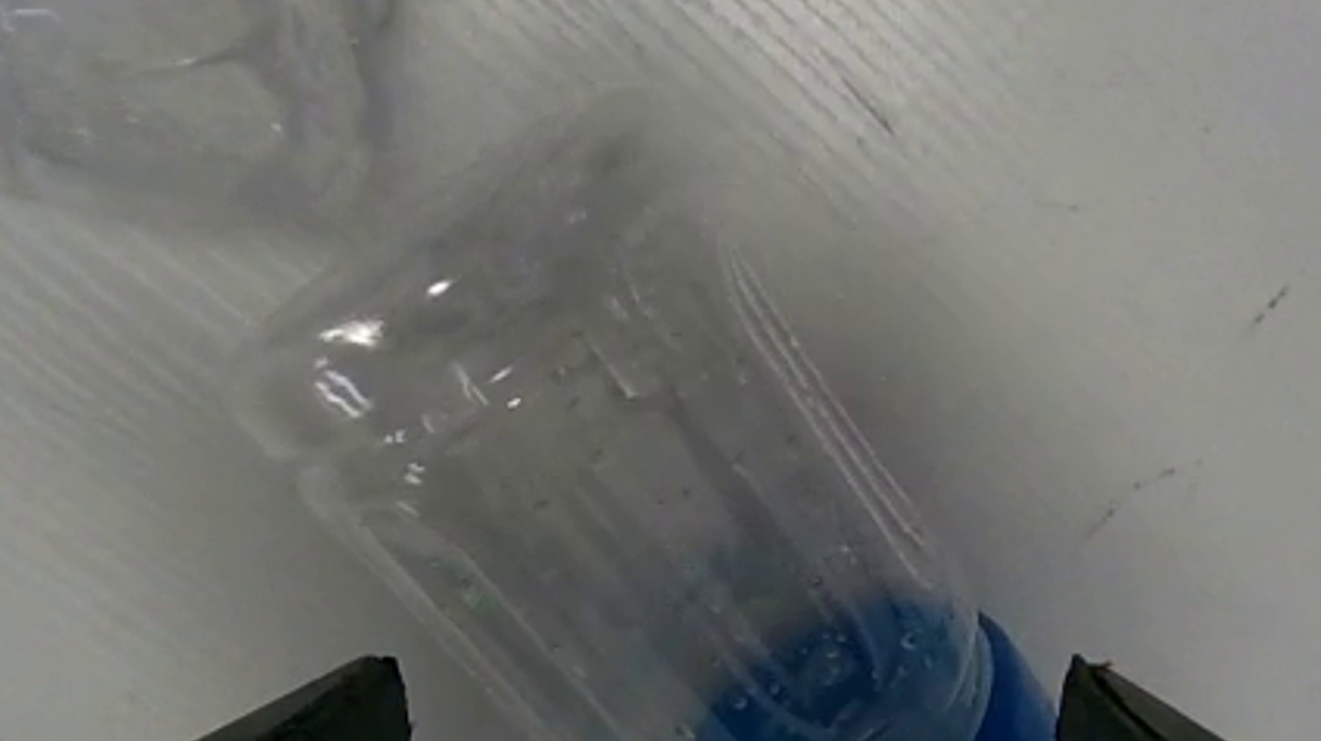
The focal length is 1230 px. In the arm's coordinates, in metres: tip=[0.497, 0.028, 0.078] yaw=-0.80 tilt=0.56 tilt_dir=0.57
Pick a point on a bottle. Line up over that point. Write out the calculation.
Bottle: pixel (556, 412)
Going straight down, the gripper lands at: (703, 533)
Error right in the image: about -0.024 m
Error up in the image: about 0.020 m
Image right, in the arm's axes = (cos(yaw), sin(yaw)) = (cos(-0.80), sin(-0.80)) = (0.697, -0.717)
Image up, in the arm's axes = (-sin(yaw), cos(yaw)) = (0.717, 0.697)
Move = error right * image right + error up * image up = -0.024 * (0.697, -0.717) + 0.020 * (0.717, 0.697) = (-0.002, 0.031) m
Target = tip + move = (0.497, 0.028) + (-0.002, 0.031) = (0.495, 0.059) m
Distance to move = sqrt((-0.002)^2 + 0.031^2) = 0.031 m
Lined up already (within 0.02 m)? 0.031 >= 0.02, so no
